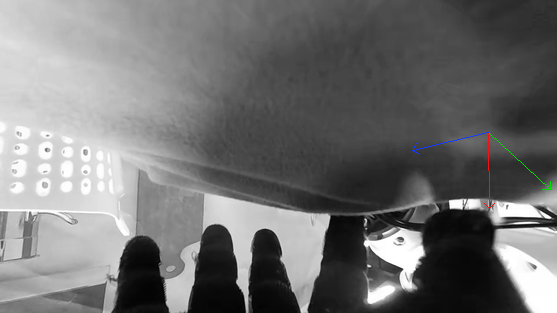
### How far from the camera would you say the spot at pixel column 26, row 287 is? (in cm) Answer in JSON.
{"result_cm": 36.7}

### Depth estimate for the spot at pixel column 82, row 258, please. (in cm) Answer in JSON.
{"result_cm": 42.6}

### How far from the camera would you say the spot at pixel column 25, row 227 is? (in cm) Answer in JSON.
{"result_cm": 38.2}

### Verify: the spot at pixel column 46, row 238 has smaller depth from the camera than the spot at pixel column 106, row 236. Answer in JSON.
{"result": true}

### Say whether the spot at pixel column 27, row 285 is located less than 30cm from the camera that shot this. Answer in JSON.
{"result": false}

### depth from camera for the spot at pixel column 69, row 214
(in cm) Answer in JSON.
{"result_cm": 42.2}

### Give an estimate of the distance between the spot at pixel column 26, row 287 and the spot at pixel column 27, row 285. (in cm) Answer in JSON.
{"result_cm": 0.4}

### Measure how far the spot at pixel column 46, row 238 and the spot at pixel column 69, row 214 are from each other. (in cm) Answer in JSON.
{"result_cm": 4.9}

